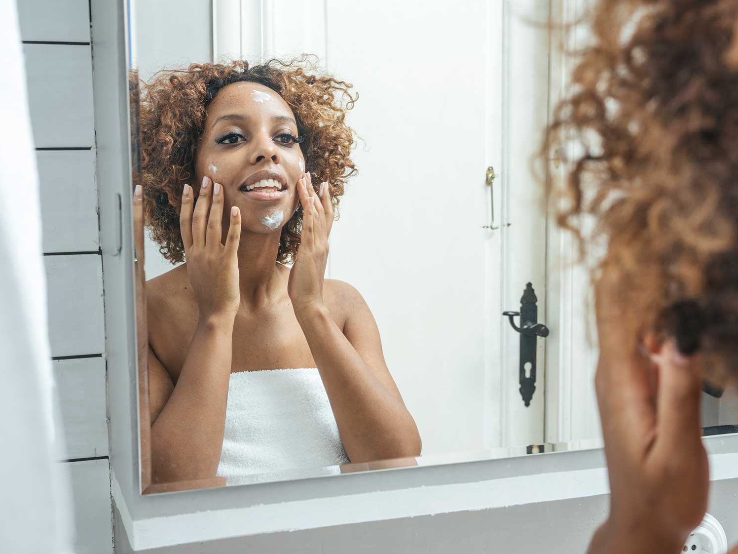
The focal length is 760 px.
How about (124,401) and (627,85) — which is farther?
(124,401)

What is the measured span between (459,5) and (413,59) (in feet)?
0.28

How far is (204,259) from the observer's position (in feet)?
2.69

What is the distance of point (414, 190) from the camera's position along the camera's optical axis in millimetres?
896

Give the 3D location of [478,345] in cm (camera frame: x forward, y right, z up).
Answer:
(94, 13, -8)

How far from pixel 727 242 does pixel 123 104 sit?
2.05ft

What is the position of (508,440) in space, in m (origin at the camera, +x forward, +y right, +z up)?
(0.96, 0.17, -0.20)

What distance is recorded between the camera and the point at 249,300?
84 centimetres

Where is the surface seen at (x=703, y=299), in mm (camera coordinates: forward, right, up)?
(334, 141, -10)

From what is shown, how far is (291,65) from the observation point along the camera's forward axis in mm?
832

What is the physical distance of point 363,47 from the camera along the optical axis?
0.86m

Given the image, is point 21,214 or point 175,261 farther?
point 175,261

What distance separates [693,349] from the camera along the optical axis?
0.35 metres

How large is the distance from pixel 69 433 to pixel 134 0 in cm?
51

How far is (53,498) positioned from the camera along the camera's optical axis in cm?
37

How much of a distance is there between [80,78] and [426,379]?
54cm

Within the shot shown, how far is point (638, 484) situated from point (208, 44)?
0.62 meters

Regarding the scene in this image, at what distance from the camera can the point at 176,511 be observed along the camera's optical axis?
0.82 m

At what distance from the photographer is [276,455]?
850 millimetres

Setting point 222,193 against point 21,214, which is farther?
point 222,193
